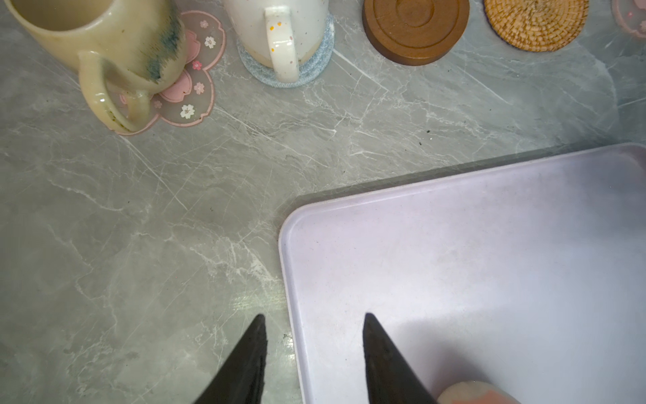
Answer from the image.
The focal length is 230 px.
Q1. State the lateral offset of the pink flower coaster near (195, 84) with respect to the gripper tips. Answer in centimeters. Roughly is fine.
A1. 12 cm to the left

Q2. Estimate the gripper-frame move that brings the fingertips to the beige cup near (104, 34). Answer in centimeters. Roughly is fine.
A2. 14 cm to the left, 11 cm up, 13 cm forward

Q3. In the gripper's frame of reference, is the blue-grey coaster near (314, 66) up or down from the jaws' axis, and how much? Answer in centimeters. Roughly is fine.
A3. 10 cm up

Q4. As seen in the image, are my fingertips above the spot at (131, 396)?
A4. yes

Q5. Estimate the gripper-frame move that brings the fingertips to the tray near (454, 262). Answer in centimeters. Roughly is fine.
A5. 14 cm to the right, 6 cm down, 11 cm forward

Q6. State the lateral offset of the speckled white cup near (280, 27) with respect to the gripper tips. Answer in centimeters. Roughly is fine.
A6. 2 cm to the left

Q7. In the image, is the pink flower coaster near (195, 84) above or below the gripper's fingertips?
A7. above

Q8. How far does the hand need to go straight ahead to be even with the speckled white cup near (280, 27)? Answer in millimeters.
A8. around 115 mm

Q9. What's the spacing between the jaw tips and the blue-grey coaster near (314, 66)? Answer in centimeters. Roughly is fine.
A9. around 23 cm

